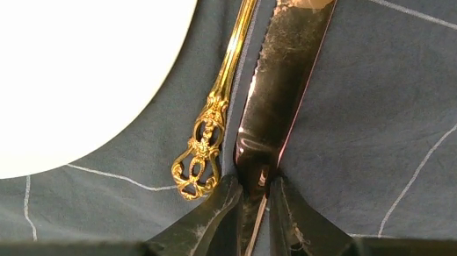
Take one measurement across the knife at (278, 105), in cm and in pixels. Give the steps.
True size: about 2.0 cm
Edge pixels: (248, 95), (297, 111)
Size in the image = sqrt((297 - 248)^2 + (111 - 95)^2) = 52 px
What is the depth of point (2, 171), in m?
0.141
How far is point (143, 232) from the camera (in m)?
0.172
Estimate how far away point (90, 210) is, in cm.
16.5
